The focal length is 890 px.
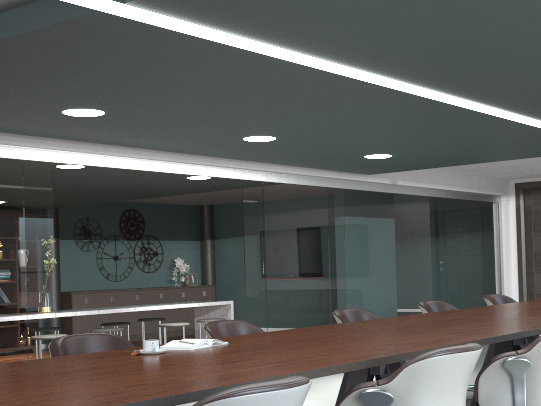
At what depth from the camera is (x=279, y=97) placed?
17.0 ft

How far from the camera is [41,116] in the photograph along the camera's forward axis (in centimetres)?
567

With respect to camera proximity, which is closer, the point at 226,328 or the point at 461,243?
the point at 226,328

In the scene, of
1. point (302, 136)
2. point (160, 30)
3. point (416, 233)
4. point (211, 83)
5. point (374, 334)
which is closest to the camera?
point (160, 30)

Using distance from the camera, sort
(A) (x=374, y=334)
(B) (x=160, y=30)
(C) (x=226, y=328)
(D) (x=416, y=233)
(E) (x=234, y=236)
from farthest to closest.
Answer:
(E) (x=234, y=236) → (D) (x=416, y=233) → (C) (x=226, y=328) → (A) (x=374, y=334) → (B) (x=160, y=30)

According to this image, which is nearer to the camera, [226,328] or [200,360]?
[200,360]

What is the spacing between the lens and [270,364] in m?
3.14

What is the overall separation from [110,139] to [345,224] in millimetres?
3396

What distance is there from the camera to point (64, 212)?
13838mm

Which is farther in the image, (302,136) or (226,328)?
(302,136)

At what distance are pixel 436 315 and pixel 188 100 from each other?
2105mm

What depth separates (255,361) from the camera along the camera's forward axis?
3.26 metres

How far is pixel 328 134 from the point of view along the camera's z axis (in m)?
6.61

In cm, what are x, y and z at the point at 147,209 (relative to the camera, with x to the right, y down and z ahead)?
(-203, 12, 1507)

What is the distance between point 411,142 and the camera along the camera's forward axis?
280 inches

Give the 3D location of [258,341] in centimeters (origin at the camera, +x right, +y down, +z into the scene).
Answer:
(-6, 65, 418)

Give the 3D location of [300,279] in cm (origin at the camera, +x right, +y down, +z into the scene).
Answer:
(30, 75, 874)

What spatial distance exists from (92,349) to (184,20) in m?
1.71

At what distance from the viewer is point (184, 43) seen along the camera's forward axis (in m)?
3.94

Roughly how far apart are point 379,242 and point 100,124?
4.57 m

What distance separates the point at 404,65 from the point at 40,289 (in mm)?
3407

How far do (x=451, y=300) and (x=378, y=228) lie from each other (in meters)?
1.81

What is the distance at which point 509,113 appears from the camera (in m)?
5.77
